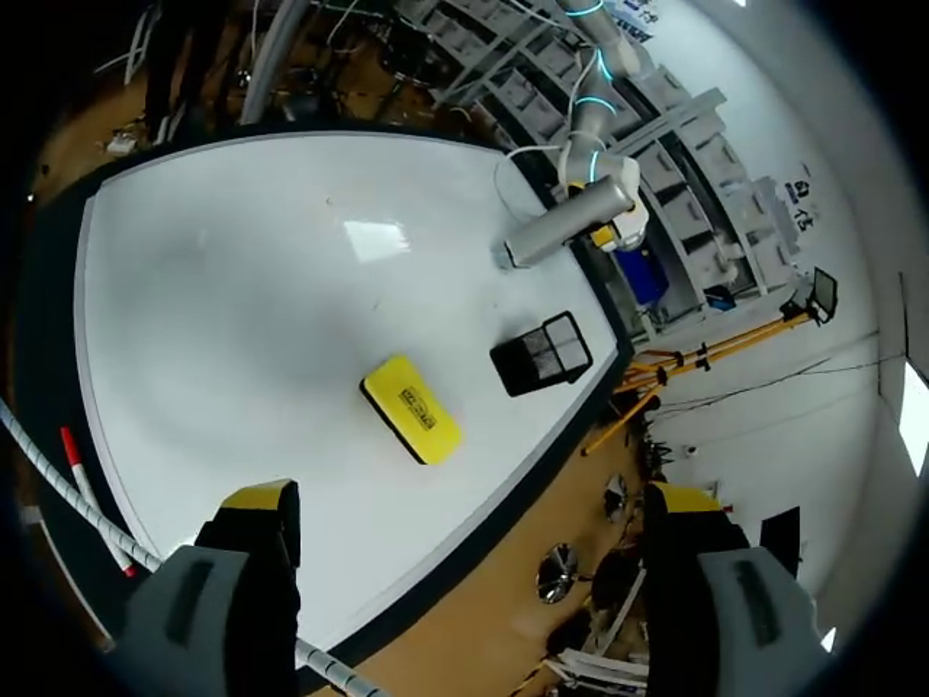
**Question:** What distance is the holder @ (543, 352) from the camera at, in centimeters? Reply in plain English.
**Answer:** From where the picture was taken, the holder @ (543, 352) is about 35cm away.

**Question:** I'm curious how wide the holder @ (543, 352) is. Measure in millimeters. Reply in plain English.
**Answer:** Measured across, the holder @ (543, 352) comes to 69mm.

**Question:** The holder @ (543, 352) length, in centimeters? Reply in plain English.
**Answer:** Physically, the holder @ (543, 352) is about 12cm in length.

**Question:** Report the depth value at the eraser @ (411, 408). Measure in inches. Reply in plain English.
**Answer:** Seen from the camera, the eraser @ (411, 408) lies at a depth of 11in.

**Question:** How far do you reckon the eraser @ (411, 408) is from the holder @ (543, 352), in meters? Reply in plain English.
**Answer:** The Euclidean distance from the eraser @ (411, 408) to the holder @ (543, 352) measures 0.16m.

